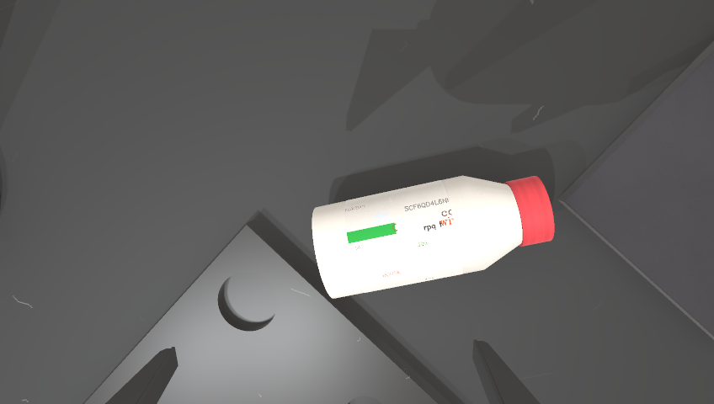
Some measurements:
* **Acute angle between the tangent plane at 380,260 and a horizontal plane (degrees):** 10
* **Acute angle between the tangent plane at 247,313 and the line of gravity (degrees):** 90
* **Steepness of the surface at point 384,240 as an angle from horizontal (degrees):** 11
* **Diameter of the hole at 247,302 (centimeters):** 3.2
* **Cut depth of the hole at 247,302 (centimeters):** 0.6
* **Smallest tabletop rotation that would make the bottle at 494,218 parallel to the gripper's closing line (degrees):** 11
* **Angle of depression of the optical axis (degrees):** 81
